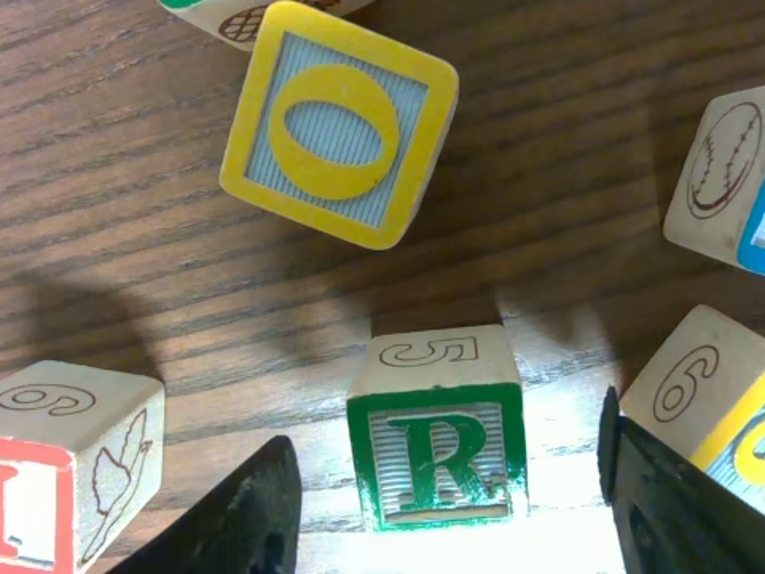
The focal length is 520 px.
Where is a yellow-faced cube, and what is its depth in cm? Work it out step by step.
Pixel: (349, 96)
Edges: (243, 92), (434, 164)
Span in the image = sqrt((434 - 243)^2 + (164 - 92)^2) = 204 px
Real span ≈ 3.0 cm
Depth = focal length * real span / span in the image = 520 * 3.0 / 204 = 7.6 cm
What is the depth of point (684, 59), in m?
0.102
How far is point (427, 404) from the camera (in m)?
0.086
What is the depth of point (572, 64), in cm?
10.3
